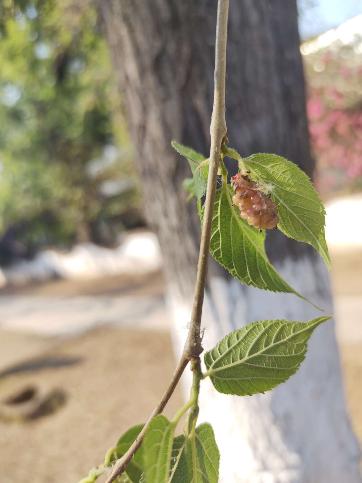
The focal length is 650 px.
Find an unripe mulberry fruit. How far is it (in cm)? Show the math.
Pixel: (254, 203)
Edge pixels: (233, 176), (272, 228)
Apparent size = sqrt((272 - 233)^2 + (228 - 176)^2) = 65 px
True size ≈ 2.0 cm
Depth = focal length * true size / apparent size = 650 * 2.0 / 65 = 20.0 cm
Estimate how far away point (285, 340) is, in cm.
19.4
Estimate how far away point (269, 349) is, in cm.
19.5
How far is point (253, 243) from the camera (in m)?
0.213
